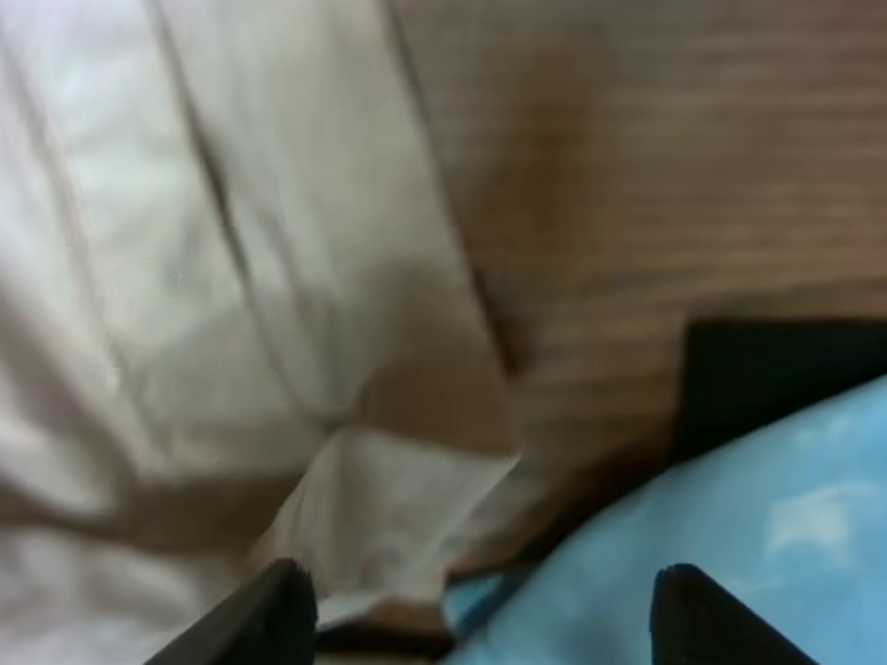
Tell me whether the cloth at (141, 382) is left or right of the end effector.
left
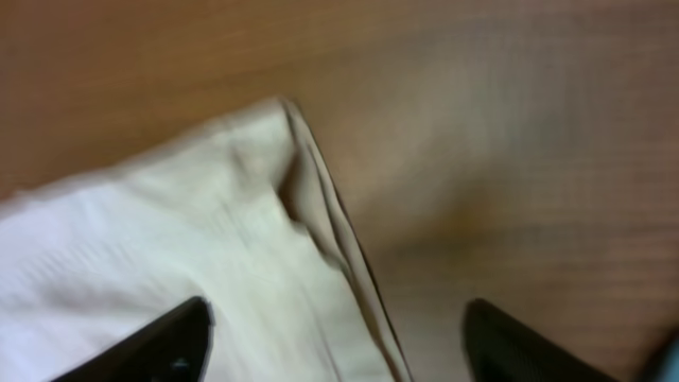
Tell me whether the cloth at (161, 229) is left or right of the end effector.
left
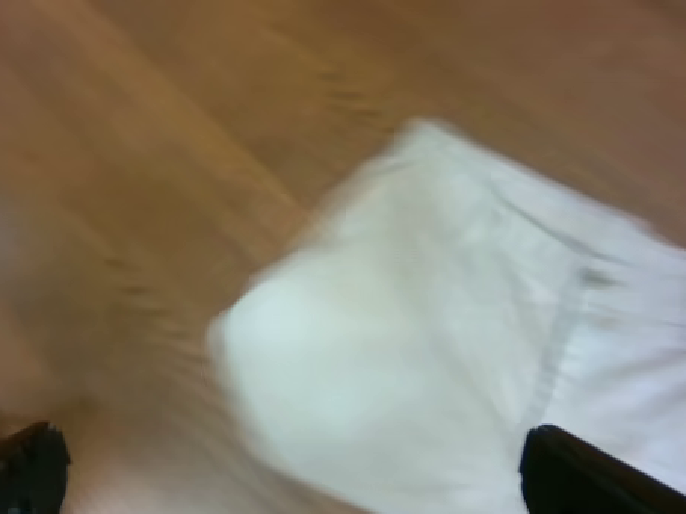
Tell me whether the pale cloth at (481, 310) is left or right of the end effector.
right
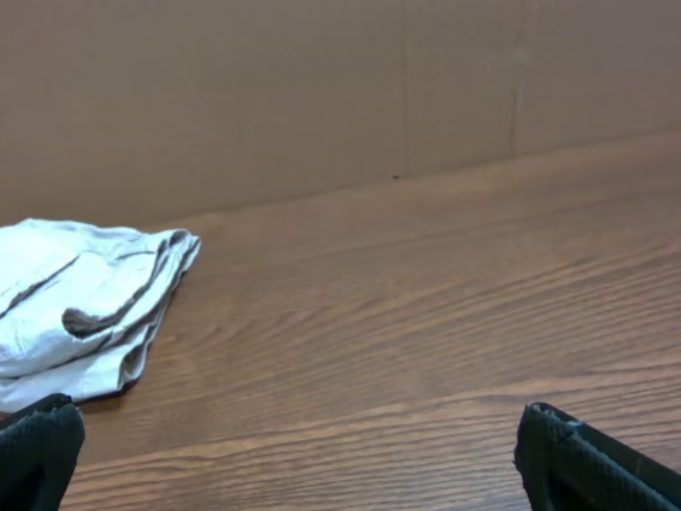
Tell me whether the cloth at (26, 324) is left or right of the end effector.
left
